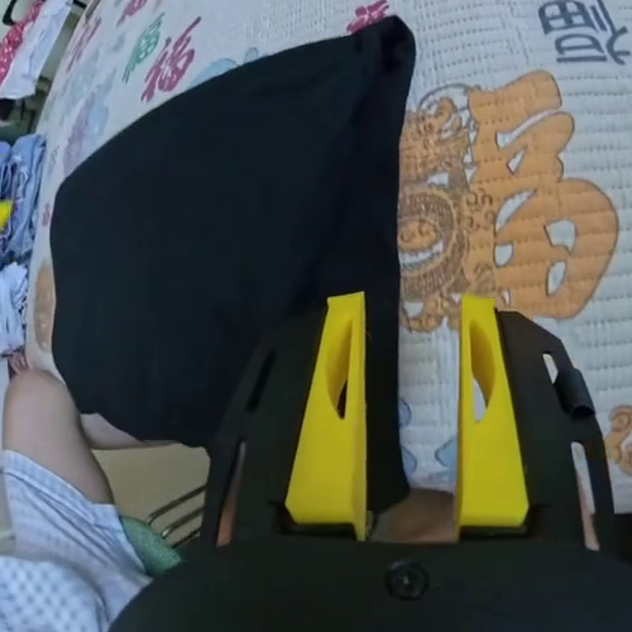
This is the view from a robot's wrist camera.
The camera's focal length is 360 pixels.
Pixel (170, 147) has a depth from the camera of 30.0 centimetres.
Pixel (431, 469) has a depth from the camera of 20.0 centimetres.
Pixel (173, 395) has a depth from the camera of 31.6 centimetres.
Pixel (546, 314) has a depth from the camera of 16.1 centimetres.
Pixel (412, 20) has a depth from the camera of 19.8 centimetres.
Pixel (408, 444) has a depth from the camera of 20.3 centimetres.
